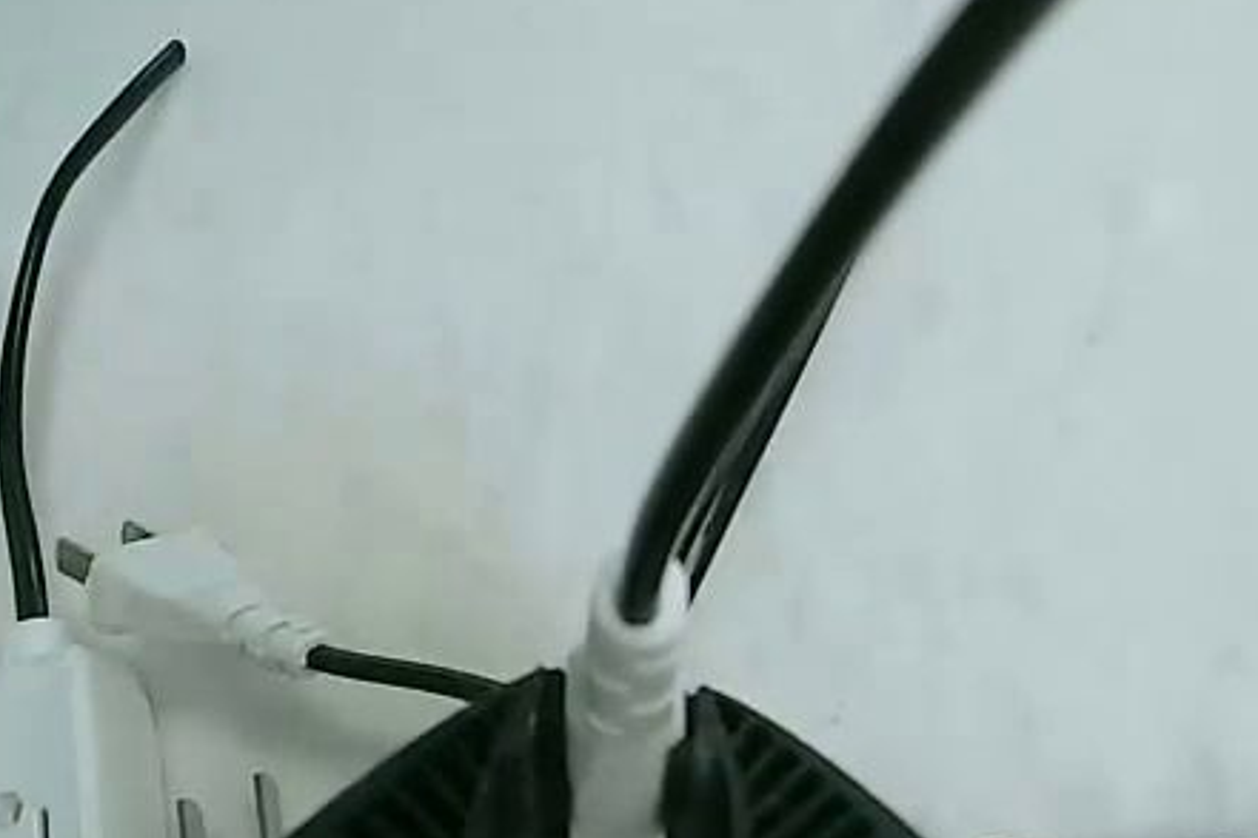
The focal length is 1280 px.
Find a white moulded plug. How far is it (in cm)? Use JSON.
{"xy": [623, 674], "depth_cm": 12.2}
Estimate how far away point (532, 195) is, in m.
0.230
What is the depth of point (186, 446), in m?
0.229
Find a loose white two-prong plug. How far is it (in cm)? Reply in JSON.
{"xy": [189, 585], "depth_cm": 20.9}
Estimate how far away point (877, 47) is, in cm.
22.3
